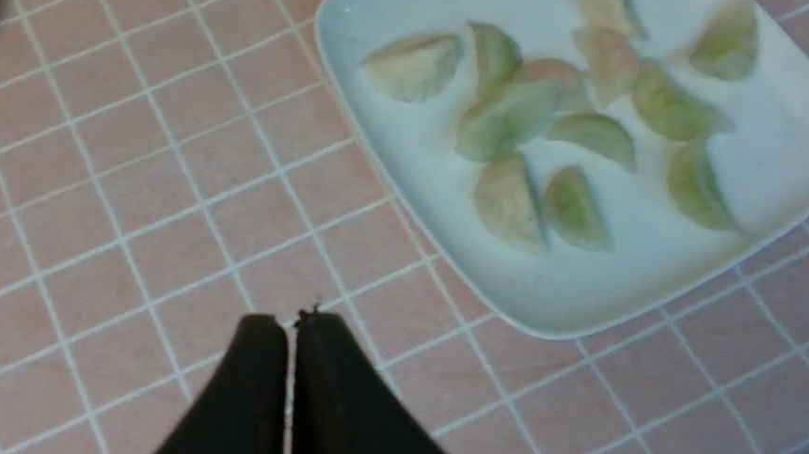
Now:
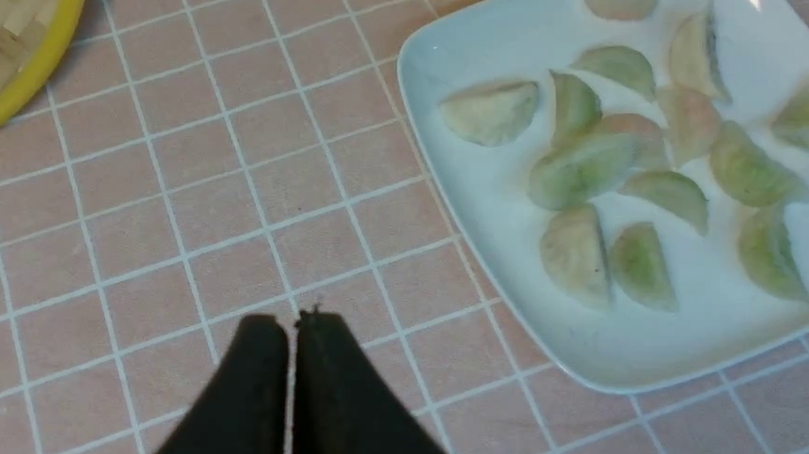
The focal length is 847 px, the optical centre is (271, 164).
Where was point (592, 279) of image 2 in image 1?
[526, 227]
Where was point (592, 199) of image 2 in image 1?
[520, 147]
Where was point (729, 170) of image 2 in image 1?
[647, 105]
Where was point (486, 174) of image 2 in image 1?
[415, 130]
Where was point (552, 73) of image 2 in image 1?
[471, 24]
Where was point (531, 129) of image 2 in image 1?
[455, 81]
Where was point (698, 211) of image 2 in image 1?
[624, 151]
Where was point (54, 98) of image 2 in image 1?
out of view
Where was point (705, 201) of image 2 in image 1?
[630, 140]
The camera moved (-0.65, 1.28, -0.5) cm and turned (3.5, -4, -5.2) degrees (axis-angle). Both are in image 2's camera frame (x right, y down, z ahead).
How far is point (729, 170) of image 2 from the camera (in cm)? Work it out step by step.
In image 1: (647, 105)
Lens distortion: small
Corrected for the turn = (647, 105) rotated by (-3.5, 4, 5.2) degrees = (721, 194)
Parallax in y = 194 - 170 = 24 px
Pixels from centre = 194 - 164 = 30 px
Depth = (focal length * move down - pixels from centre * move ahead) / parallax = (847 * 1.28 - 30 * (-0.5)) / 24 = (1084.16 - (-15)) / 24 = 1099.16 / 24 = 45.8 cm
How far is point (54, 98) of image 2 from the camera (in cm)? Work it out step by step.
In image 1: out of view, so can't triangulate
Depth: about 51.1 cm
